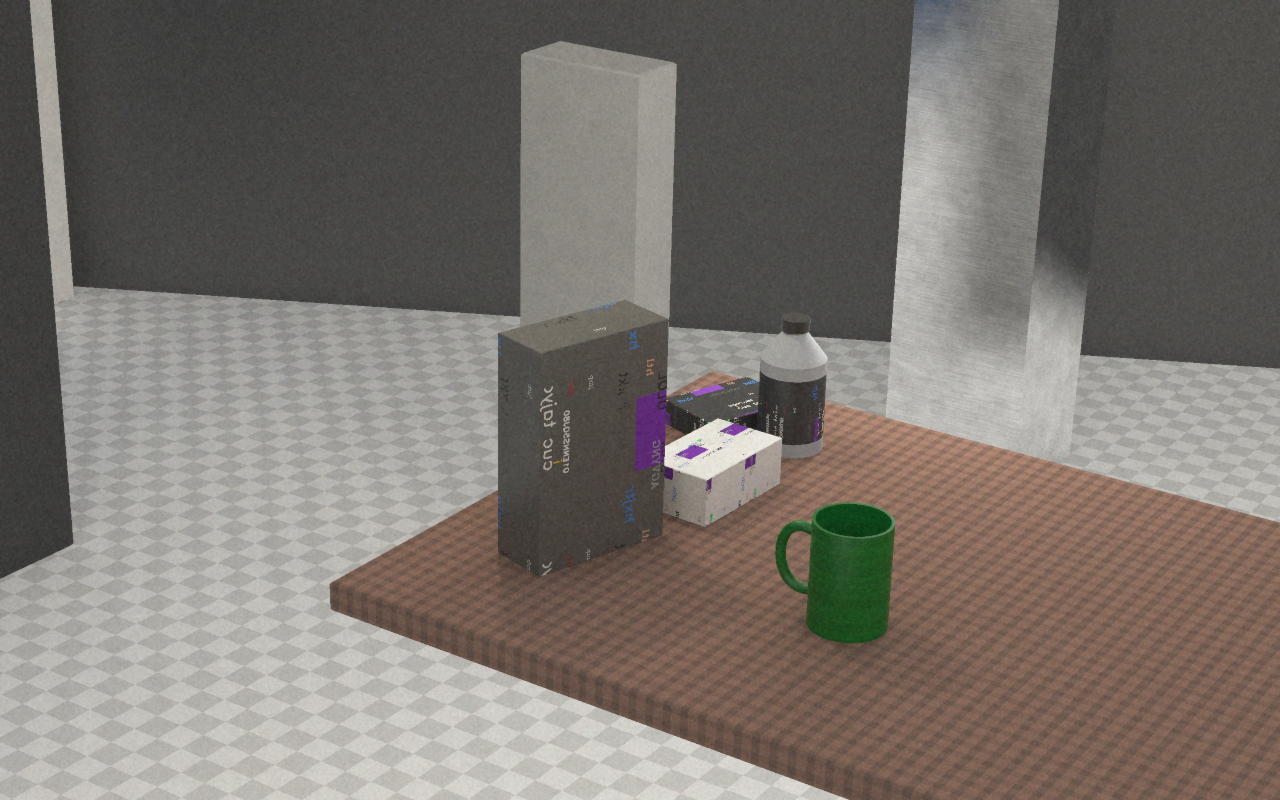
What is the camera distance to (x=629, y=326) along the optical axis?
2.095 m

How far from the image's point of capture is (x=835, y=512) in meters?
2.036

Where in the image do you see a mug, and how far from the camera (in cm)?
(844,570), 198.4 cm

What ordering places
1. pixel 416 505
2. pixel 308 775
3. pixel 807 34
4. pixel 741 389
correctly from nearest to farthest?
pixel 741 389, pixel 308 775, pixel 416 505, pixel 807 34

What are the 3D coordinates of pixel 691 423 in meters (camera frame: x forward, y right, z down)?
(2.416, 0.055, 0.025)

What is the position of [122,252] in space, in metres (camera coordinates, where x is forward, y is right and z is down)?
(5.337, -1.215, -0.346)

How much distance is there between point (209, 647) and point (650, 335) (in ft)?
6.196

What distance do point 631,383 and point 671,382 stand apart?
2.804 metres

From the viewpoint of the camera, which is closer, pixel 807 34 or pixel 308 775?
pixel 308 775

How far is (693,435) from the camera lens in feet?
7.544

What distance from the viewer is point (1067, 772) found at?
1.820 m

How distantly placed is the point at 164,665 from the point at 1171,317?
2453 mm

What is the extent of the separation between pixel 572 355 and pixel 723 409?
0.403 metres

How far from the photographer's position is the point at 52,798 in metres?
3.354

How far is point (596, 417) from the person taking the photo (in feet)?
6.879

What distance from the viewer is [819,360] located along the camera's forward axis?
235.4cm

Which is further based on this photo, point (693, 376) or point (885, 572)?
point (693, 376)

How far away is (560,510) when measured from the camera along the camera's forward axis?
2.104 meters
